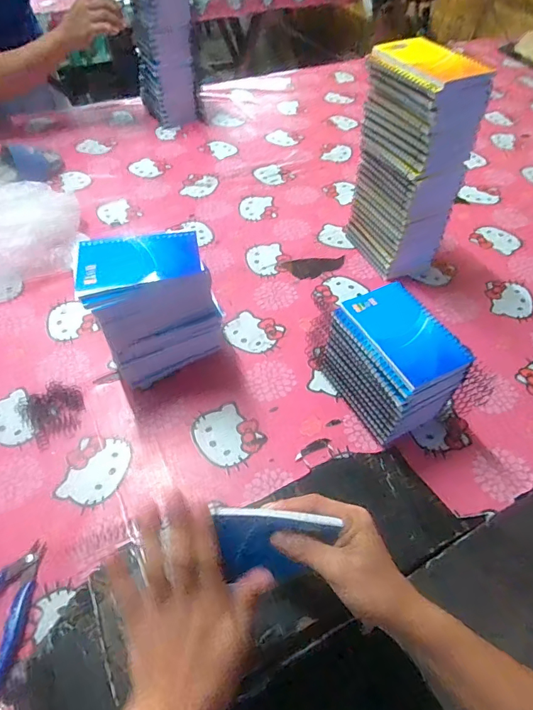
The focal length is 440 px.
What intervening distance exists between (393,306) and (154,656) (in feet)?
1.313

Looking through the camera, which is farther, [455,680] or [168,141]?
[168,141]

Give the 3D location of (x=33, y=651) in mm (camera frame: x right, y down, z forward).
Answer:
(-209, 266, 393)

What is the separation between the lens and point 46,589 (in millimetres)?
423

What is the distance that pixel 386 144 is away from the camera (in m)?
0.605

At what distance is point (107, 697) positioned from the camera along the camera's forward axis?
373 mm

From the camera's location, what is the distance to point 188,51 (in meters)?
0.988

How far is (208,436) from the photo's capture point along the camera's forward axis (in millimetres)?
529

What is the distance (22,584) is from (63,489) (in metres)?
0.096

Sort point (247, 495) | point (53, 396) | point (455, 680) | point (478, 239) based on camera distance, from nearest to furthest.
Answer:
1. point (455, 680)
2. point (247, 495)
3. point (53, 396)
4. point (478, 239)

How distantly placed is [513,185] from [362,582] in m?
0.904

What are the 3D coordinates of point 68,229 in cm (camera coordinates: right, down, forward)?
(-33.2, -21.0, 73.4)

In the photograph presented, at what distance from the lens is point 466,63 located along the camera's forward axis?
535 millimetres

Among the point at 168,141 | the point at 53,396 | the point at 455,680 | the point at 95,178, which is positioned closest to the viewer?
the point at 455,680

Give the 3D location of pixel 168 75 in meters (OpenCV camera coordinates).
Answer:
(-0.224, -0.642, 1.004)

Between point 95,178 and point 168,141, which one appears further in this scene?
point 168,141

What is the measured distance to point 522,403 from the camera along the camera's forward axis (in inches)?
22.36

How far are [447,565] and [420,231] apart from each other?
1.102 metres

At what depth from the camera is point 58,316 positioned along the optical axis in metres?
0.654

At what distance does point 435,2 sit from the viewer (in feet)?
6.107

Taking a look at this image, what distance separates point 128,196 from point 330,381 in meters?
0.585

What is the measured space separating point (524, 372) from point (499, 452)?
143mm
